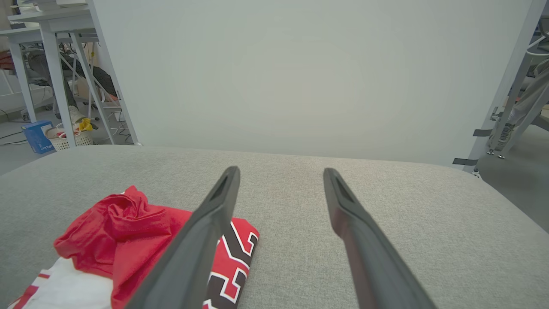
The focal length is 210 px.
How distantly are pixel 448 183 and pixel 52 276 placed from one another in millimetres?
600

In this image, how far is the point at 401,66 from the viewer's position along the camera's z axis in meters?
0.54

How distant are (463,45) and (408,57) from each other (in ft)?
0.41

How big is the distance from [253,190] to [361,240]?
301 millimetres

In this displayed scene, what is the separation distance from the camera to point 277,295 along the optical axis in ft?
0.69

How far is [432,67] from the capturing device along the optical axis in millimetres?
525

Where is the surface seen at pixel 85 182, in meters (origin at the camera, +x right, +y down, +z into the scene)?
(-0.364, 0.057, 0.396)

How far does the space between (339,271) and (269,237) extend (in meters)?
0.09

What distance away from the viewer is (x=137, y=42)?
2.226ft

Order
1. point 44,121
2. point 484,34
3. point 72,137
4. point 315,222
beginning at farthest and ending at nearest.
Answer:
1. point 44,121
2. point 72,137
3. point 484,34
4. point 315,222

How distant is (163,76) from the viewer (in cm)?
71.5

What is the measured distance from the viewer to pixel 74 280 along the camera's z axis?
20.5 centimetres

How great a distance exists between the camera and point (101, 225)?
0.745 feet

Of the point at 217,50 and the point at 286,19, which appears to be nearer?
the point at 286,19

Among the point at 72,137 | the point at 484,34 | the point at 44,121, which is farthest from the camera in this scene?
the point at 44,121

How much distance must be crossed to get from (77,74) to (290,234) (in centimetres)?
295.0

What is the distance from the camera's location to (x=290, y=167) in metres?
0.44

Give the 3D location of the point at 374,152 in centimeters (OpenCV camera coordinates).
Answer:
(32.3, -0.1, 66.6)

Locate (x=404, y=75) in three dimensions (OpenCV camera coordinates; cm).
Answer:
(34.8, -20.6, 55.0)

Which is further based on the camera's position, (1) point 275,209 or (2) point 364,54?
(2) point 364,54

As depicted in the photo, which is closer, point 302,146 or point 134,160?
point 134,160

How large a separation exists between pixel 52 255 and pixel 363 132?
0.71m

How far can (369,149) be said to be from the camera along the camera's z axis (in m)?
0.67
